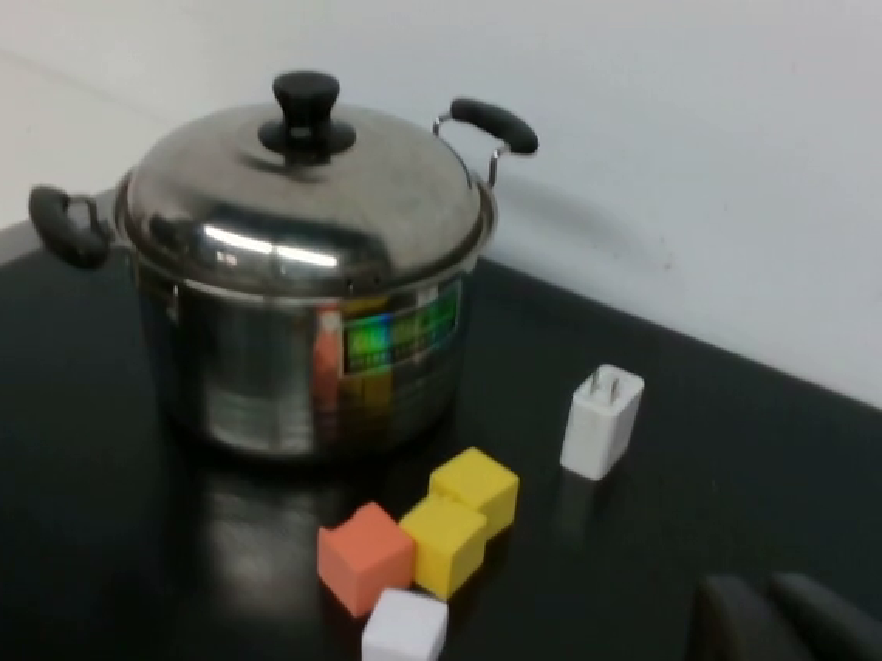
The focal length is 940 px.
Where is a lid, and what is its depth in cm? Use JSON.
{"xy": [305, 197], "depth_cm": 48.6}
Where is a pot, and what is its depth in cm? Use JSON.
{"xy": [302, 239], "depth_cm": 47.4}
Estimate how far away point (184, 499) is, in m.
0.540
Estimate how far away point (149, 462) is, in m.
0.563
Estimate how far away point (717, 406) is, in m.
0.639
